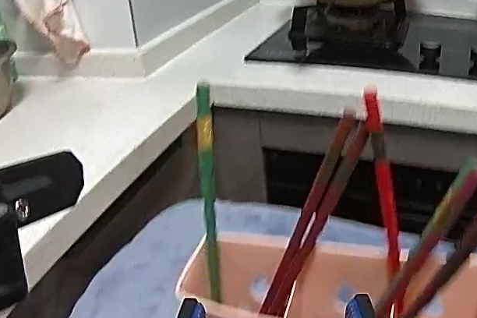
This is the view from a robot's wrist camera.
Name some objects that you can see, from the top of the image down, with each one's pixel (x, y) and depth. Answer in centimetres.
- red chopstick: [373, 119], 24.5 cm
- green chopstick: [204, 128], 29.8 cm
- red chopstick: [356, 143], 26.4 cm
- red chopstick: [320, 183], 28.0 cm

